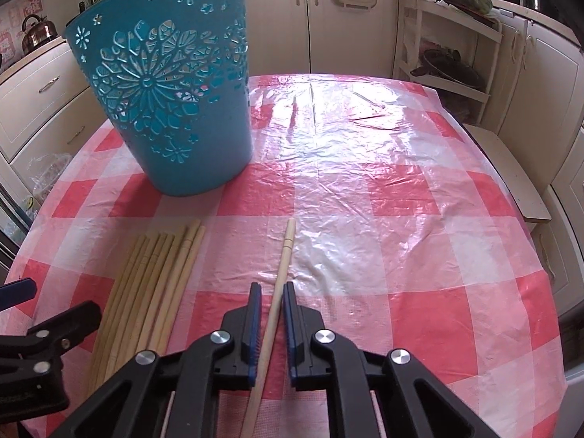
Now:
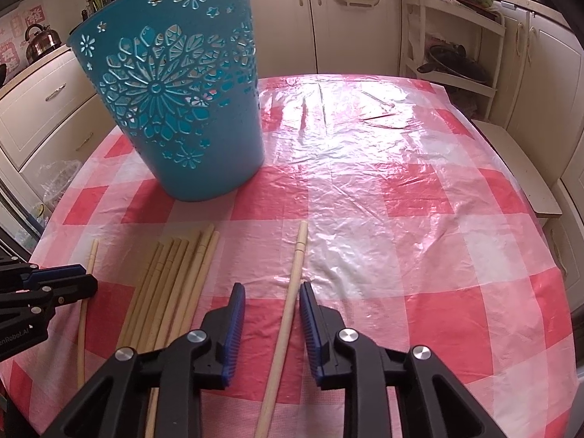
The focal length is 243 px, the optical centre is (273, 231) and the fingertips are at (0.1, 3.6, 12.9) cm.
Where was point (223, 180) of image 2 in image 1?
[211, 176]
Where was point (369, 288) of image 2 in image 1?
[353, 286]
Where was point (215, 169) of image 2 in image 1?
[203, 164]
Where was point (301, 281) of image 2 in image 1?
[287, 278]
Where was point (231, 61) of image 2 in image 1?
[223, 57]
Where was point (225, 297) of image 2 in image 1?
[209, 292]
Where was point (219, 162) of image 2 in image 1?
[207, 158]
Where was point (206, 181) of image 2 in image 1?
[194, 176]
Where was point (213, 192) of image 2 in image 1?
[200, 187]
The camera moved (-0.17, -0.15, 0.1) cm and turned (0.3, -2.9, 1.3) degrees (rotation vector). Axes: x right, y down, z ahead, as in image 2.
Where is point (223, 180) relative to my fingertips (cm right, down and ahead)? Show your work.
In image 1: (211, 176)
Lens distortion: small
Corrected for the turn = (211, 176) rotated by (-0.3, 2.9, -1.3) degrees = (223, 179)
Shift in y = 179 - 180 = -1 px, too small to triangulate
Depth ≈ 17.7 cm
Right of the camera = (x - centre x) * depth / focal length = (223 - 273) * 17.7 / 243 = -3.6 cm
Down from the camera = (y - centre y) * depth / focal length = (180 - 231) * 17.7 / 243 = -3.7 cm
From the fingertips = (right, down, depth) - fingertips = (-3.6, -3.7, 17.7) - (0.1, 3.6, 12.9) = (-3.7, -7.3, 4.8) cm
Between the fingers? no
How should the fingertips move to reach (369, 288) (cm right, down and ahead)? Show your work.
In image 1: (353, 286)
Lens distortion: small
Corrected for the turn = (353, 286) rotated by (-0.3, 2.9, -1.3) degrees = (368, 286)
Shift in y = 286 - 288 = -2 px, too small to triangulate
Depth ≈ 12.5 cm
Right of the camera ≈ 5.4 cm
Down from the camera ≈ 3.2 cm
From the fingertips = (right, down, depth) - fingertips = (5.4, 3.2, 12.5) - (0.1, 3.6, 12.9) = (5.3, -0.4, -0.4) cm
Between the fingers? no
